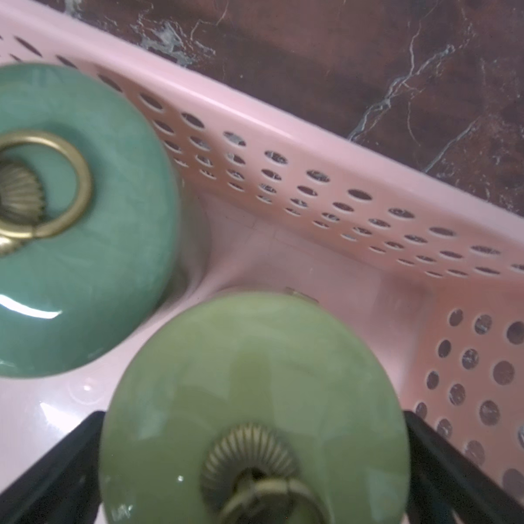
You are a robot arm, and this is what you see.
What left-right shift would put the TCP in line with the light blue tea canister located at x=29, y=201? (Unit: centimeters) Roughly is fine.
Left 5 centimeters.
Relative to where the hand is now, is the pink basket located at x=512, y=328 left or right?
Right.
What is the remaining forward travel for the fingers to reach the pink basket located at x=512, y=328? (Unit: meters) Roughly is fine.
0.03 meters.
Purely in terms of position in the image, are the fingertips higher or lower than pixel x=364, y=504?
Higher.
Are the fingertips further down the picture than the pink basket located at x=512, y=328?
Yes.
